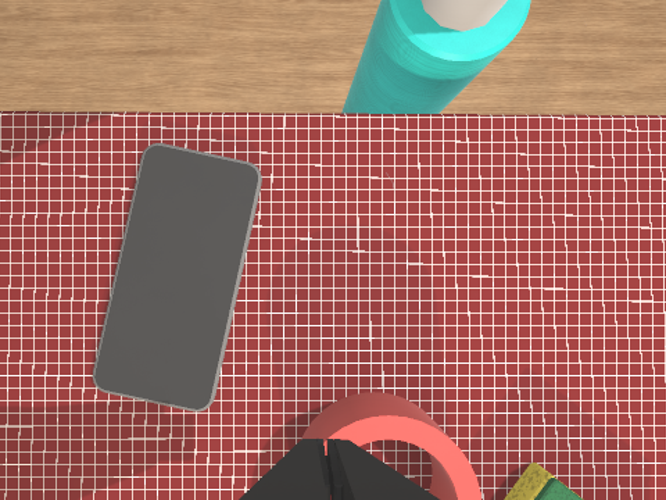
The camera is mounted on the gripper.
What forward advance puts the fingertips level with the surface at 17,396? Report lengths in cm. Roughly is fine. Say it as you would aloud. fifteen centimetres
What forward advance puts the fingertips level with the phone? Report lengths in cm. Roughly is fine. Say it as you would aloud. fifteen centimetres
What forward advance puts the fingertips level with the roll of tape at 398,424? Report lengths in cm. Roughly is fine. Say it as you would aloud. eleven centimetres
